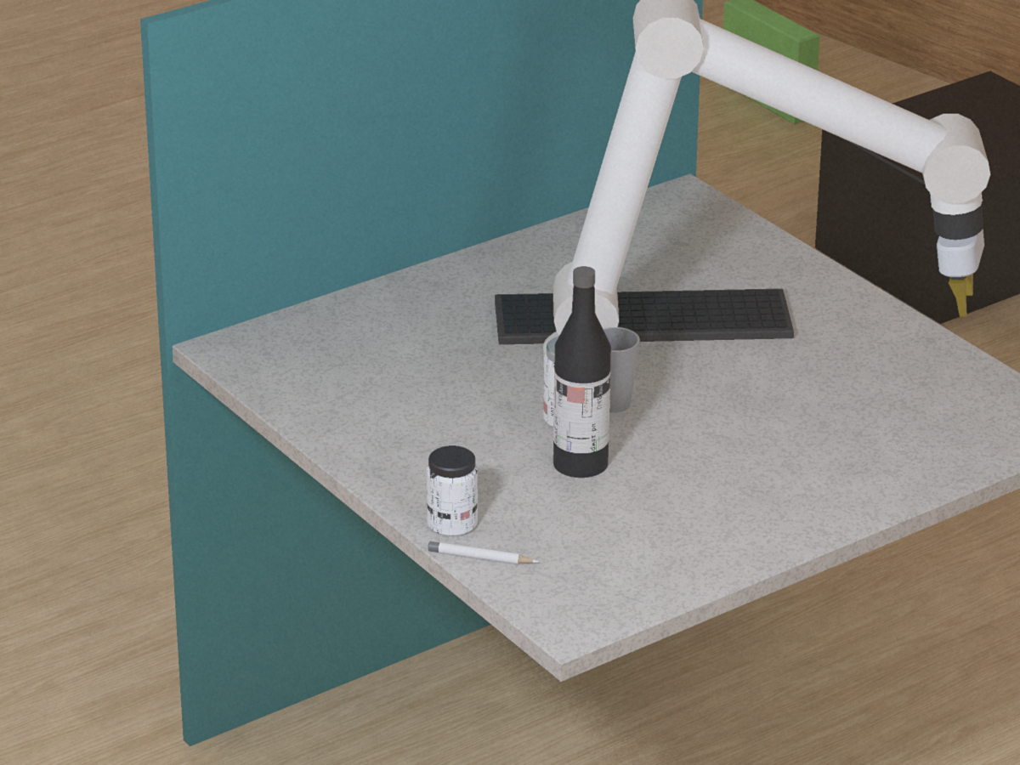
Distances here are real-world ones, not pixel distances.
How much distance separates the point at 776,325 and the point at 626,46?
54.8 cm

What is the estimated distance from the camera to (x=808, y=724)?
5.08 m

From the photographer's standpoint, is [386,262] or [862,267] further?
[862,267]

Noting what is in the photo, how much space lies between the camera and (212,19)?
4445mm

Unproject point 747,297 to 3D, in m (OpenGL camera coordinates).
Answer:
(0.354, 0.127, -4.751)

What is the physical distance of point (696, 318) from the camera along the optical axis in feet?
15.42

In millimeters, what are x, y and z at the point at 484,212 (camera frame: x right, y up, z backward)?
(-40, 261, -4904)

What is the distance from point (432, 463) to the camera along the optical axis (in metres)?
4.18

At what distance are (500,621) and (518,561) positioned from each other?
11.3 centimetres

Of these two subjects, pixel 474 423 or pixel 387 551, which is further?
pixel 387 551

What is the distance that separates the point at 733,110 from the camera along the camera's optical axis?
6.99m

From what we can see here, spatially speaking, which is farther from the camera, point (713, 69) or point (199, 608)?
point (199, 608)

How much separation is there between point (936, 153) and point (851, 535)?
55.9 centimetres

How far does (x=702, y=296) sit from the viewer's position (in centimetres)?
475.3

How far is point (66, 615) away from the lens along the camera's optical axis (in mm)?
5328

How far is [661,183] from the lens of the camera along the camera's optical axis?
16.745ft

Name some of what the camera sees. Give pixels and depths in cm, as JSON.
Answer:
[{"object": "bottle", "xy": [581, 386], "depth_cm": 427.5}, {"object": "keyboard", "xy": [660, 315], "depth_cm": 470.1}]

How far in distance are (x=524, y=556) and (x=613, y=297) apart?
0.50 m
